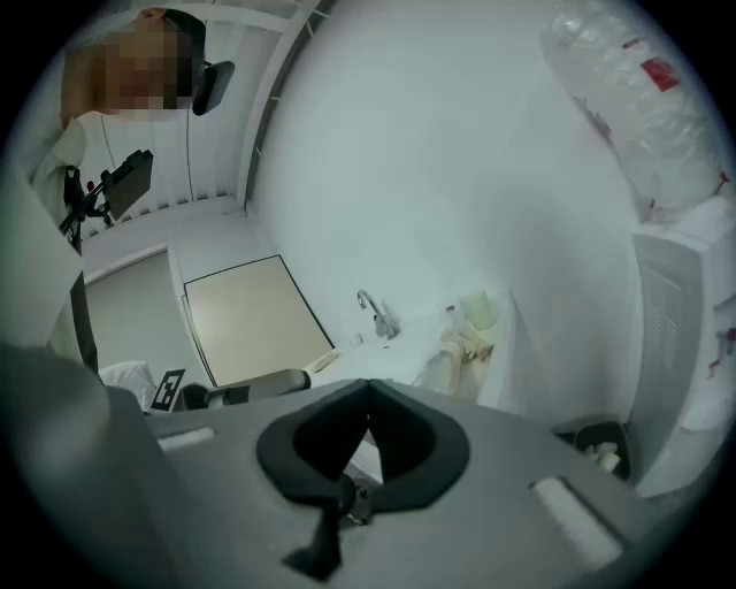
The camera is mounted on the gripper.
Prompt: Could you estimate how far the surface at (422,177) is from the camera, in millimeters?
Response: 488 millimeters.

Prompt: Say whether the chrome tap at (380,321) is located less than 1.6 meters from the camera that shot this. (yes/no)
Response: Yes.

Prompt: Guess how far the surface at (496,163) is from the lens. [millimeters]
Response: 336 millimeters.

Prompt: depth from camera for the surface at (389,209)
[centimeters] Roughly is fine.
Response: 62 centimeters.

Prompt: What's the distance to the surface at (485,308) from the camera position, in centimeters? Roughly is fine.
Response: 40 centimeters.

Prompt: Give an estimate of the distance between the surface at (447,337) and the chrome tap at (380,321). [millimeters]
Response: 313 millimeters.

